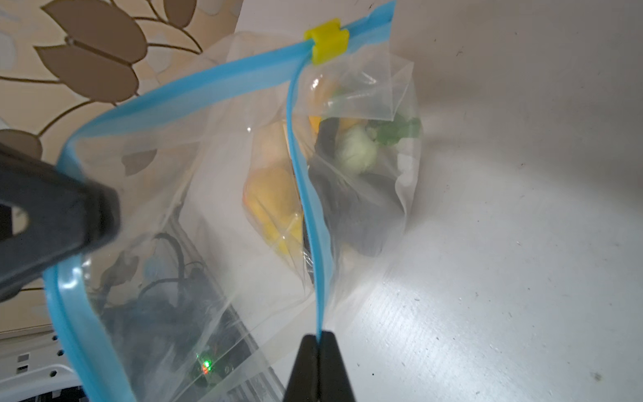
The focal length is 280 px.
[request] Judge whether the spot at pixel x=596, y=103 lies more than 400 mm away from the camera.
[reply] nope
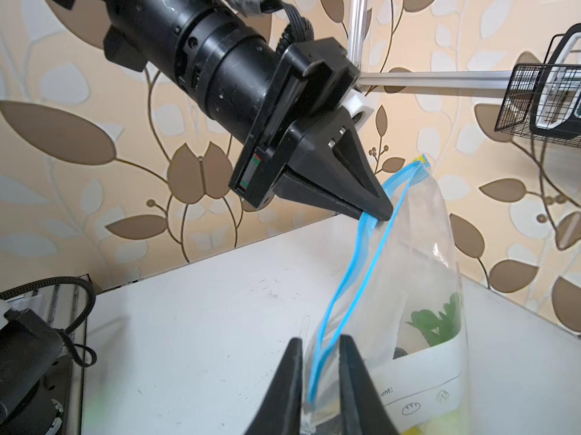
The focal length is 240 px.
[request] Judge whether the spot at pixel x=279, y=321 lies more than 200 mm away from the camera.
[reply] yep
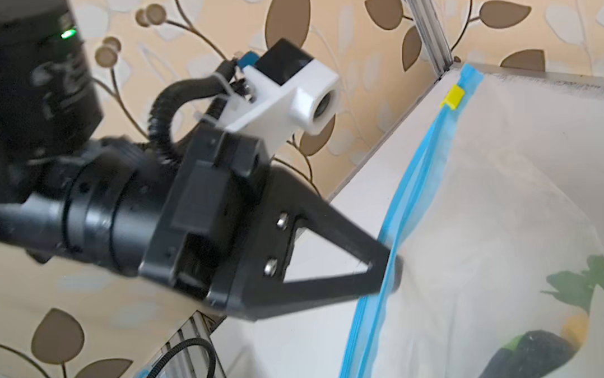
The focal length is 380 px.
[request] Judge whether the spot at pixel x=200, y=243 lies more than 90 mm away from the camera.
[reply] yep
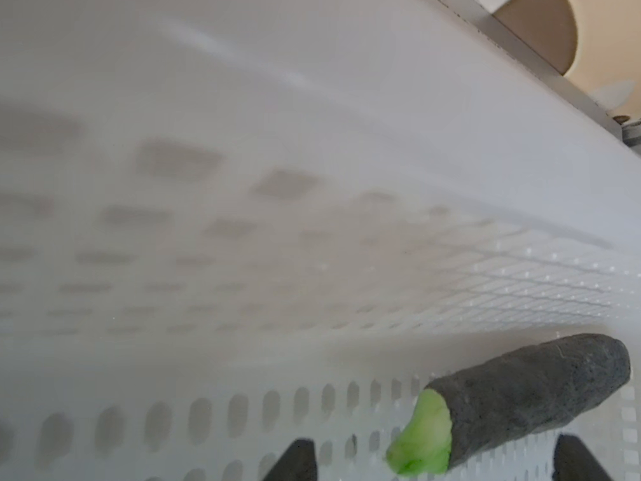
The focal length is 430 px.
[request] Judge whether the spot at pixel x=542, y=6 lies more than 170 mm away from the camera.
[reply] yep
